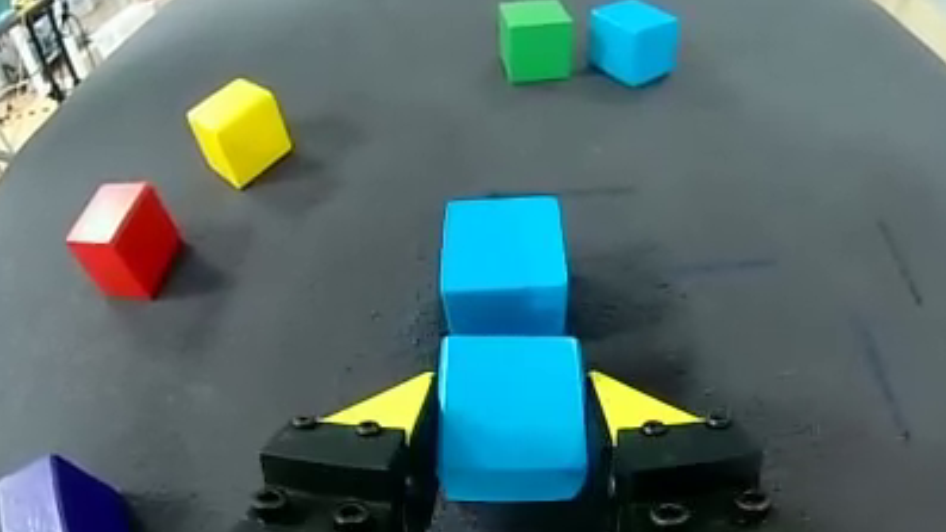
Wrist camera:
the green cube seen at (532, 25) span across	33 mm
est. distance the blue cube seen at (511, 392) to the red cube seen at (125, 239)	138 mm
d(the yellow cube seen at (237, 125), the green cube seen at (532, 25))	133 mm
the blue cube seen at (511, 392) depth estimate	92 mm
